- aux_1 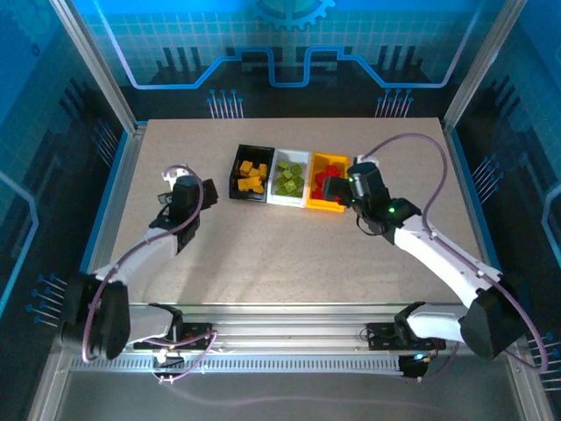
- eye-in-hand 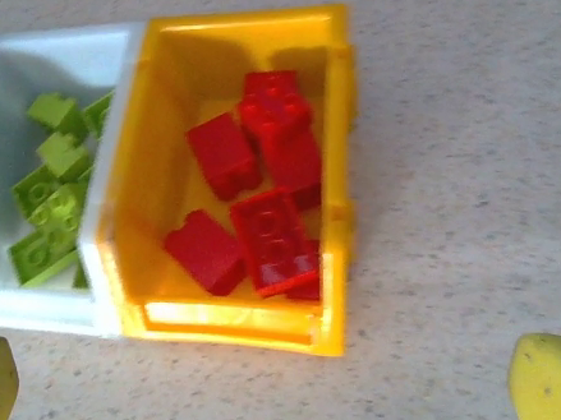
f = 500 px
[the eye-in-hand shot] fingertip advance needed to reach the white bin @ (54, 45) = 25 cm
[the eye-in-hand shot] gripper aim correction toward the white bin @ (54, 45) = left: 13 cm and up: 1 cm
